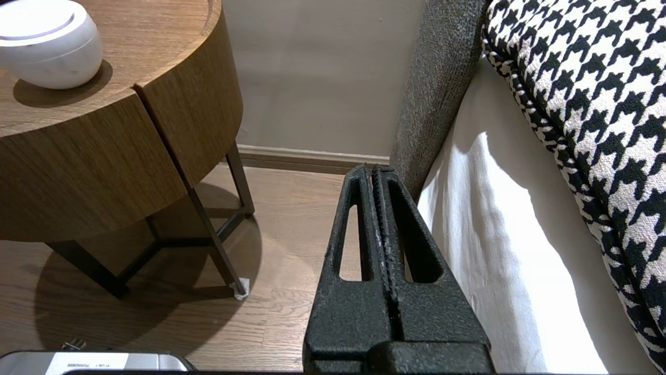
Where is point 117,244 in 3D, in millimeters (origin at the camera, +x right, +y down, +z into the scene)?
(-566, 144, 861)

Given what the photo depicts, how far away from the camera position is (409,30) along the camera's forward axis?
0.563 meters

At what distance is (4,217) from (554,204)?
50.0 cm

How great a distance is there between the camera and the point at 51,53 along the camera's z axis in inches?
11.12

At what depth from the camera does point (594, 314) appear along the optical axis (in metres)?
0.215

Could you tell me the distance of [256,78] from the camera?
2.220 ft

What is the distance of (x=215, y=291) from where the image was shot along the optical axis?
832 millimetres

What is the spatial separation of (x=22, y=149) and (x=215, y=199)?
729 millimetres

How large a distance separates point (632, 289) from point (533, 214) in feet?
0.325

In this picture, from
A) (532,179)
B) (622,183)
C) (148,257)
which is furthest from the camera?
(148,257)

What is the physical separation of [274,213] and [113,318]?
0.470 m

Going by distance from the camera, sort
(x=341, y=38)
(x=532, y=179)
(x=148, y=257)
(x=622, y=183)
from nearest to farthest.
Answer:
(x=622, y=183) < (x=532, y=179) < (x=341, y=38) < (x=148, y=257)

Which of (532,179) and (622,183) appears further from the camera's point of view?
(532,179)

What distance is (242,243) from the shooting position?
3.050ft

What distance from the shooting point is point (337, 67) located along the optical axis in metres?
0.634

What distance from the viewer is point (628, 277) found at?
18.8cm

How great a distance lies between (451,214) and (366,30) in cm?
36.0

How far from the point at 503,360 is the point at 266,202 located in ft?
2.772

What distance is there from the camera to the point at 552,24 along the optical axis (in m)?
0.249

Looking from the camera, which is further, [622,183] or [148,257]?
[148,257]

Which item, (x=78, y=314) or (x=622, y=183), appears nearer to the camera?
(x=622, y=183)

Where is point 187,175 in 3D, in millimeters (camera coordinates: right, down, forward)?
(-188, -16, 423)

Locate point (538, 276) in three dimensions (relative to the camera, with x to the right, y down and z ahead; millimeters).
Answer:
(156, 67, 252)
